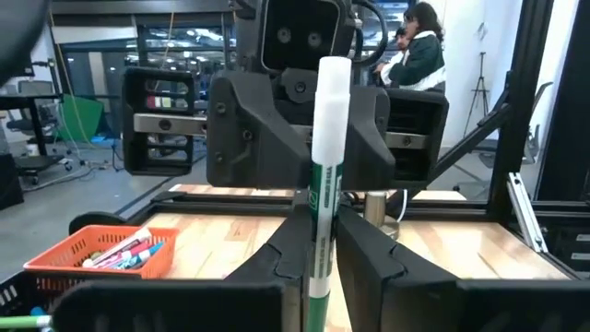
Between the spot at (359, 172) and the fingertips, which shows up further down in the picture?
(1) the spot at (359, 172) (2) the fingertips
2
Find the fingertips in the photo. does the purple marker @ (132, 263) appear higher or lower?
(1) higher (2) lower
2
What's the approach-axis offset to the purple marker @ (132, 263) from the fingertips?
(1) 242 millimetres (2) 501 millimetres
1
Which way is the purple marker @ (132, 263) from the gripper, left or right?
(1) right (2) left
2
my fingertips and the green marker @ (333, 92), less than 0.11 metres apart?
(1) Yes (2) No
1
